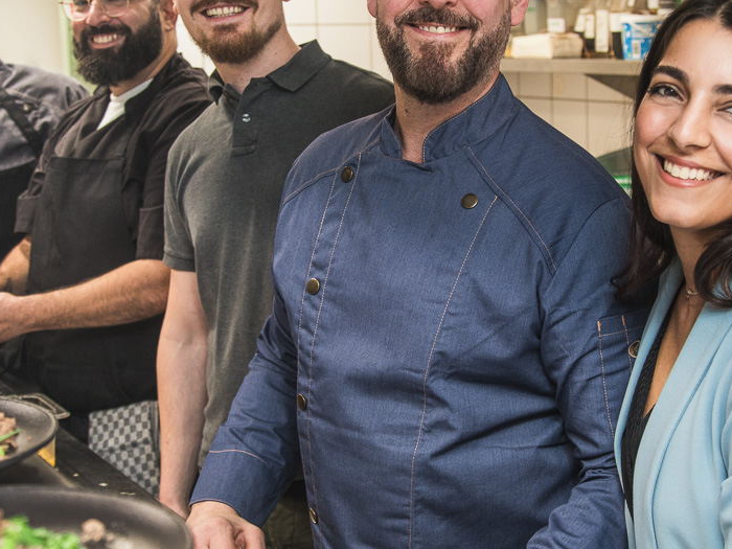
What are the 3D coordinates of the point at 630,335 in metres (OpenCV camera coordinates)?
(0.31, 0.07, 1.28)

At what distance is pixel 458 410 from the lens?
1.32 m

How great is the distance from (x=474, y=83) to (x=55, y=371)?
4.28ft

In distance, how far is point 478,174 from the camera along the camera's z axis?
1.38m

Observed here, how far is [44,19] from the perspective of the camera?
456cm

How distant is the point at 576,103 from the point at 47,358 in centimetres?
244

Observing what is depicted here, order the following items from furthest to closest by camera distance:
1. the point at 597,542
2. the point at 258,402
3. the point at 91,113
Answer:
the point at 91,113 > the point at 258,402 > the point at 597,542

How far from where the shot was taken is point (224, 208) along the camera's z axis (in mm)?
1907

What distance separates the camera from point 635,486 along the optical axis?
3.79 feet

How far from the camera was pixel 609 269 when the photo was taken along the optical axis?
1300 mm

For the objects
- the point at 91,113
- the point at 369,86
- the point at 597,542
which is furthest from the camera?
the point at 91,113

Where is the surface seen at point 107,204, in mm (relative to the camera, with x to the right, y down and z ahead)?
(-540, -147, 2345)

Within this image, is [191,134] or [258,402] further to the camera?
[191,134]

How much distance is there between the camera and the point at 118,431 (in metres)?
2.37

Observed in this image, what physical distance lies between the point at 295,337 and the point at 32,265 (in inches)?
44.9

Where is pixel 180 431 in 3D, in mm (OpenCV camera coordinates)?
(-338, 285, 2063)

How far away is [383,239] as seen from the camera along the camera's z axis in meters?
1.42

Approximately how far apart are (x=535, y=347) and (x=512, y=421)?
0.09 meters

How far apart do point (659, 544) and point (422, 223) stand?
1.59ft

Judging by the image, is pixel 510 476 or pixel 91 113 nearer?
pixel 510 476

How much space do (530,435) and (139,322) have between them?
4.00ft

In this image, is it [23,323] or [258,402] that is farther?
[23,323]

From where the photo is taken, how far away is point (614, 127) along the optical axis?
3.90 meters
